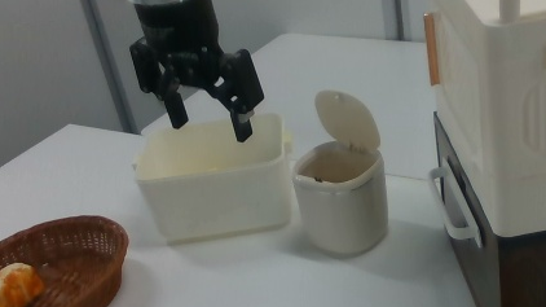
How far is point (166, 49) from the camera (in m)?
0.779
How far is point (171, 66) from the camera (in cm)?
81.7
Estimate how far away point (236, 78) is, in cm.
79.4
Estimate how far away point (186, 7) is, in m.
0.759
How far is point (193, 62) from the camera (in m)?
0.810
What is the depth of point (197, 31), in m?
0.775
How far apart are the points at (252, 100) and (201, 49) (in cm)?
7.2
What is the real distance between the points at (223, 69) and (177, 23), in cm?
7.4
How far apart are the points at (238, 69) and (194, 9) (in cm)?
7.0
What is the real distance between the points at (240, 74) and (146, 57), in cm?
12.7
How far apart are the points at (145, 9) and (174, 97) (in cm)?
13.0
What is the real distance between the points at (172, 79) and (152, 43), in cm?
5.7
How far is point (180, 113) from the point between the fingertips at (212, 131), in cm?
4.6
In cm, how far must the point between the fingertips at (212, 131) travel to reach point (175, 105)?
5.1
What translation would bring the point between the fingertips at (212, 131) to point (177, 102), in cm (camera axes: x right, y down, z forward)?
-4.0, -3.2, 0.3
